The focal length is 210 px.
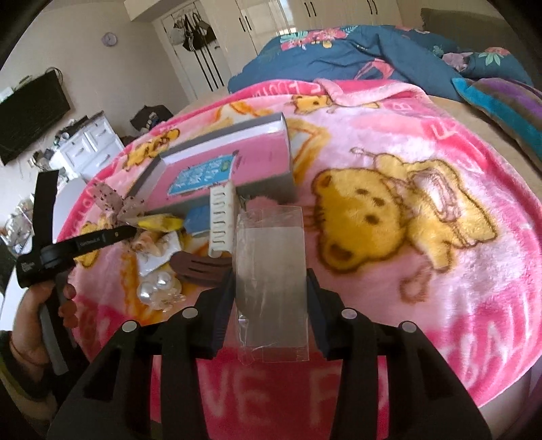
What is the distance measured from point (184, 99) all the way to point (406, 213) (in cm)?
361.9

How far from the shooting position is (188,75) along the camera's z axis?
8.405 feet

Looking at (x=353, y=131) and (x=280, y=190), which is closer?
(x=280, y=190)

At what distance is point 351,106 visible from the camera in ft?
1.218

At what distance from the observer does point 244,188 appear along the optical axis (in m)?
0.226

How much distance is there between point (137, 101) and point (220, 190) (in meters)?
2.617

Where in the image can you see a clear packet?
(271, 257)

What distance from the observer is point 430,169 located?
196mm

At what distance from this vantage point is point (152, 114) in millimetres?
1759

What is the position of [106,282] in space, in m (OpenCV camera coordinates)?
(-0.240, 0.089, 0.226)

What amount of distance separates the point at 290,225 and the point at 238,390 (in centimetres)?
12.9

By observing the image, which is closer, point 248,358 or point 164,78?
point 248,358

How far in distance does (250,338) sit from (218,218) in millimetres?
125

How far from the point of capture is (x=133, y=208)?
221 millimetres

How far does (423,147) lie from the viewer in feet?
0.770

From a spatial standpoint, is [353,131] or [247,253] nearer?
[247,253]

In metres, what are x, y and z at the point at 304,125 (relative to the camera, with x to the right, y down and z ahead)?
(0.067, -0.187, 0.367)

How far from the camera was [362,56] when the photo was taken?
0.420 m
